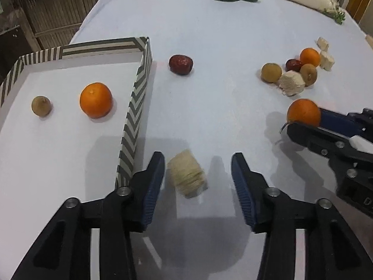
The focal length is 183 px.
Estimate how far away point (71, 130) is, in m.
0.154
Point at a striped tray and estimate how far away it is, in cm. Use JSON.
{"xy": [133, 110], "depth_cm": 13.9}
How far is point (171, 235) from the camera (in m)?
0.115
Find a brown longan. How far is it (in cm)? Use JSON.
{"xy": [41, 105], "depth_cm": 14.7}
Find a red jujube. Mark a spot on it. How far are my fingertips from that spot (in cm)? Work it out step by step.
Where the fingertips would meet: at (196, 161), depth ~ 13.1 cm
Red jujube: at (181, 64), depth ~ 19.2 cm
Forward = object depth - fingertip depth = 19.2 - 13.1 = 6.1 cm
Right of the fingertips ~ -1.7 cm
Down from the fingertips ~ -8.9 cm
Straight-line distance = sqrt(forward**2 + right**2 + down**2) = sqrt(6.1**2 + (-1.7)**2 + (-8.9)**2) = 10.9 cm
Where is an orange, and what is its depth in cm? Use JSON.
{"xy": [303, 112], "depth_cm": 13.1}
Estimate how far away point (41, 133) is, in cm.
14.8
